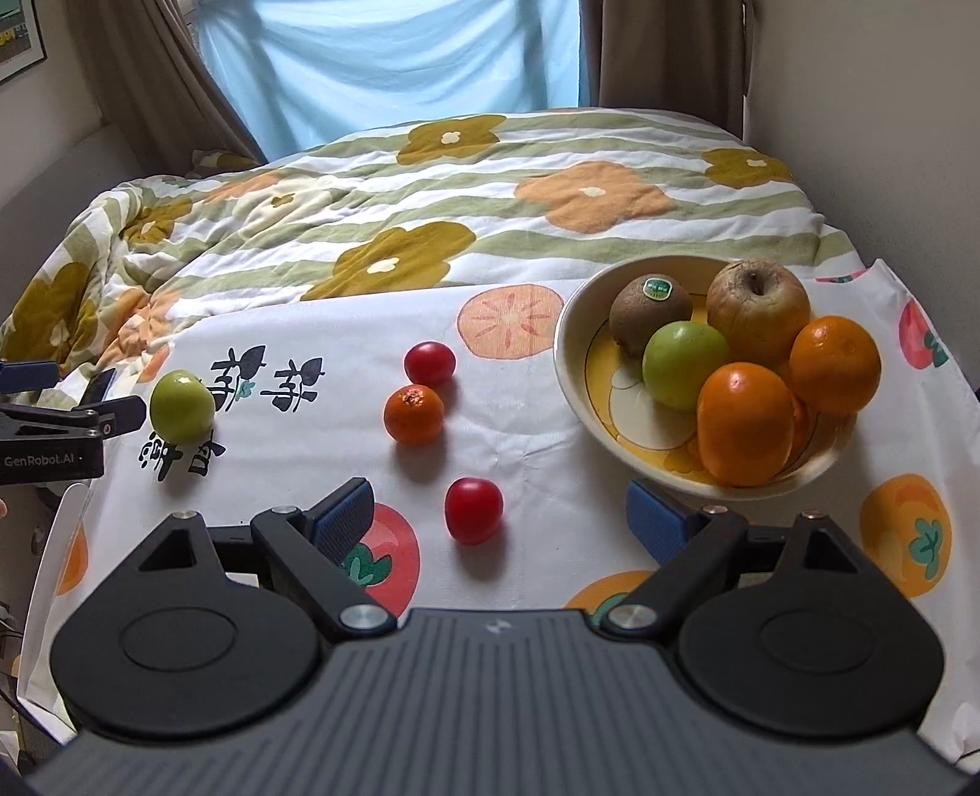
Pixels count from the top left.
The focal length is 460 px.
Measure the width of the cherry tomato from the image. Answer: 3.0 centimetres
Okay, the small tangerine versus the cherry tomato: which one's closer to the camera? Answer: The cherry tomato
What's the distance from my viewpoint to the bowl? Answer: 27.2 centimetres
